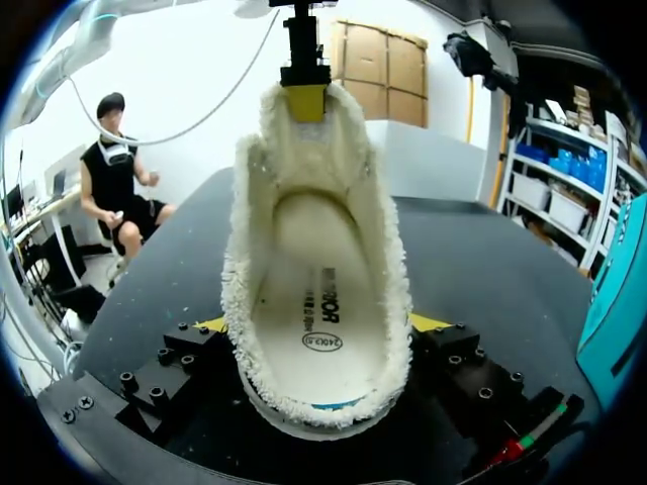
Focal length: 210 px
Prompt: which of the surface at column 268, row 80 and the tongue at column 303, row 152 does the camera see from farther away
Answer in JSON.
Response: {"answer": "surface at column 268, row 80"}

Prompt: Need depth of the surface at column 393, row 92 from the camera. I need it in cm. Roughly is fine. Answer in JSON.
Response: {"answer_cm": 126}

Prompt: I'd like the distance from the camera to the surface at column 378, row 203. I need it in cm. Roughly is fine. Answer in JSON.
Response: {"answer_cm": 10}

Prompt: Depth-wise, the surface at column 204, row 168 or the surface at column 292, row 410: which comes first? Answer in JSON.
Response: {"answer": "surface at column 292, row 410"}

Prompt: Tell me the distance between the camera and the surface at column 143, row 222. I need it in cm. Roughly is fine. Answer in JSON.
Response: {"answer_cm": 97}

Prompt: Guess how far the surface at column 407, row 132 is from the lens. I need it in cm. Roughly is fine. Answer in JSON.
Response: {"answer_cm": 33}

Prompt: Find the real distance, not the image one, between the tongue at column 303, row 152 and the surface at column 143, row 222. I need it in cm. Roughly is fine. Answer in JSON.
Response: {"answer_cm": 138}

